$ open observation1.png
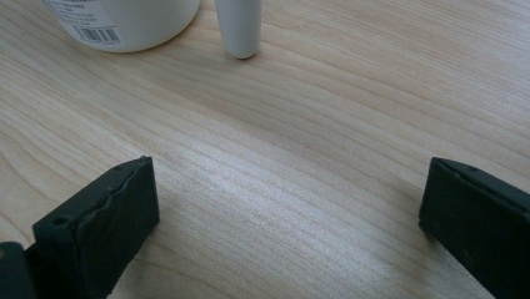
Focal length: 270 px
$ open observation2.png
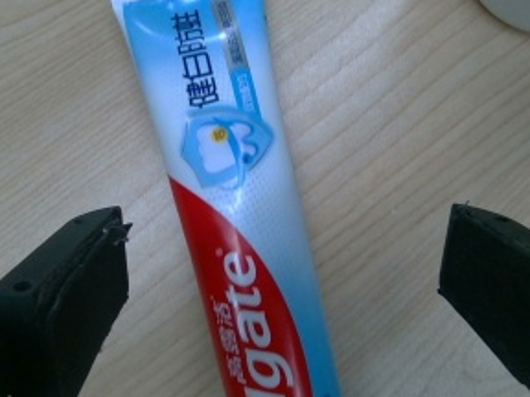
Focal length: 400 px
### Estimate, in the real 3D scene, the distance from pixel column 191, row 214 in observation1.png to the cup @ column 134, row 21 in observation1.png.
8.6 cm

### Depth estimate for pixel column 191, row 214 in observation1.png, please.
9.7 cm

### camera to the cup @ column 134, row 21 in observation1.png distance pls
11.6 cm

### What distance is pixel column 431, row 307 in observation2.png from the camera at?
15.5 cm

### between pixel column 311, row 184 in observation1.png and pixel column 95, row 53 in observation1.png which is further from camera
Pixel column 95, row 53 in observation1.png

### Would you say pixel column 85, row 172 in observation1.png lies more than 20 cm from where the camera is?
No

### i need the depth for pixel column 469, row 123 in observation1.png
11.4 cm

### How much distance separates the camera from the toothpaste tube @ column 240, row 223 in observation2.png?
12.9 cm

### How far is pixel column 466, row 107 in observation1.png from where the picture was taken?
11.8 cm

